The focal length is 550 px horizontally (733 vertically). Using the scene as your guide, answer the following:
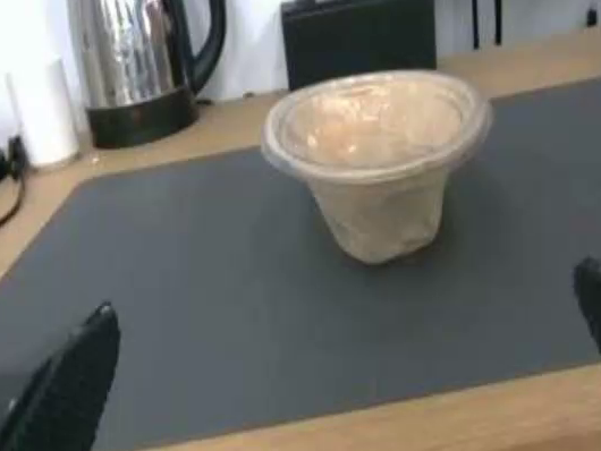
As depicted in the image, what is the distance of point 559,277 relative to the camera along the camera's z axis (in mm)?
310

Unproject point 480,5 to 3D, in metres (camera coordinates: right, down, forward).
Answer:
(0.956, -0.878, 2.974)

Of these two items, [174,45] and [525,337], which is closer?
[525,337]

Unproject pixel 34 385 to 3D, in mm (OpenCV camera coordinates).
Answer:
(-43, 20, 88)

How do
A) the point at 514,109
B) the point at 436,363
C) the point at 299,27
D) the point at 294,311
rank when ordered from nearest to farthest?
the point at 436,363, the point at 294,311, the point at 514,109, the point at 299,27

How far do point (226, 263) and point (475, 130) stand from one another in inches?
7.28

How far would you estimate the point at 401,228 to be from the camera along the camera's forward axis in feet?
1.10

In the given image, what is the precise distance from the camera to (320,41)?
72.3cm

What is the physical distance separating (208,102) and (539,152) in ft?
1.75

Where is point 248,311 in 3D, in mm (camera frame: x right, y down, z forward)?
(-32, 40, 341)

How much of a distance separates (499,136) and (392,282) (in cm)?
23.5

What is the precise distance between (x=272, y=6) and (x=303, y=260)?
51.8 centimetres

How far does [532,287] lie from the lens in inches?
12.07

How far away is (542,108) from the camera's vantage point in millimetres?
565

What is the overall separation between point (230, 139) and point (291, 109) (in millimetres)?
243

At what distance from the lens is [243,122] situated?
73.0 centimetres

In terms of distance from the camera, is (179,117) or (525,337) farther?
(179,117)

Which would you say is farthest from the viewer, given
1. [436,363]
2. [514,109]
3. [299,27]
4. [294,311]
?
[299,27]

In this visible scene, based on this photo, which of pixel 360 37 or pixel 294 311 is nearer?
pixel 294 311

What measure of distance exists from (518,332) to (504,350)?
1.5 centimetres

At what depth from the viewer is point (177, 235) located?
0.46m

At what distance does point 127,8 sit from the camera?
683 millimetres

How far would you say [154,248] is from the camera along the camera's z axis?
0.44 meters
